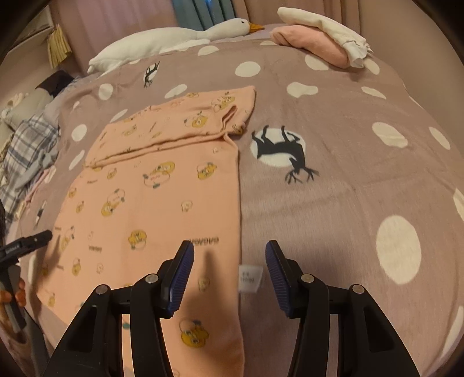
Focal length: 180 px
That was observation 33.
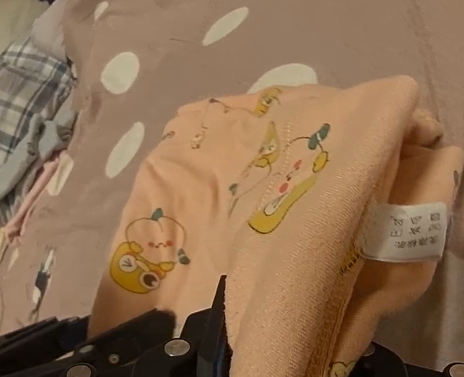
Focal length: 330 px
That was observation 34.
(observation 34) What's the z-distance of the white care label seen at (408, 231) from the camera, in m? 0.088
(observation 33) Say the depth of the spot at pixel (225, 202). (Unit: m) 0.170
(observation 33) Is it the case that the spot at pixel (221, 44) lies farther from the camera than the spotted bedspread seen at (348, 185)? yes
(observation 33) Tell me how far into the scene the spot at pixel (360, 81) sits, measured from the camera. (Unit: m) 0.301
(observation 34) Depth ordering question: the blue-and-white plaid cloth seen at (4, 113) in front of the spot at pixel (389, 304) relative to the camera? no
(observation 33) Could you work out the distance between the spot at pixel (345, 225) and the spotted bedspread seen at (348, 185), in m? 0.047
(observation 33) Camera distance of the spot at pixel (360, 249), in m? 0.122
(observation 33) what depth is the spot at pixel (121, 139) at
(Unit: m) 0.303
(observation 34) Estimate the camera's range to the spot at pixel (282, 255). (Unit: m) 0.083
